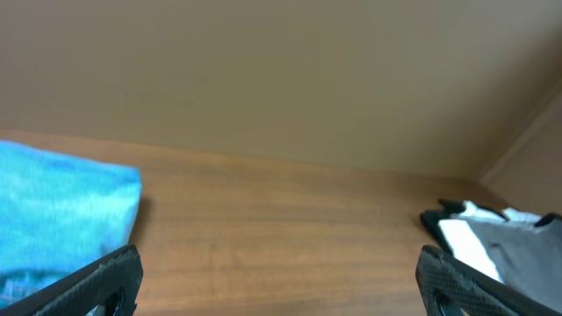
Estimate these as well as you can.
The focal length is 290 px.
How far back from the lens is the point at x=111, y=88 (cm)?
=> Maybe 52.5 centimetres.
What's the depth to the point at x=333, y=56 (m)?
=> Its depth is about 0.603 metres.
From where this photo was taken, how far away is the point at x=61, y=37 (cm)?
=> The camera is 46.3 centimetres from the point at x=61, y=37.
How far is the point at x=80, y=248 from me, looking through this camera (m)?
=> Approximately 0.288 metres.
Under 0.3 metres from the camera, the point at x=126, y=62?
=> No.
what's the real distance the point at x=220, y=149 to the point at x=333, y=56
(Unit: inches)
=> 12.6 inches
